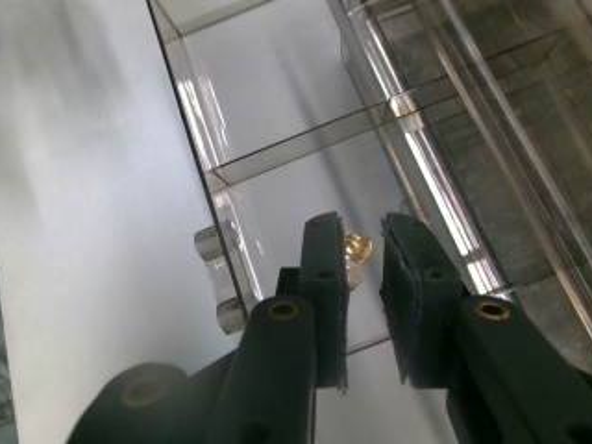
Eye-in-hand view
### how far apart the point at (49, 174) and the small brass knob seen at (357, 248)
about 209 mm

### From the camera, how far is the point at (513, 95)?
about 215 mm

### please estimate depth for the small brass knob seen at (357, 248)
about 119 mm

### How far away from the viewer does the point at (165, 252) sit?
about 224 mm

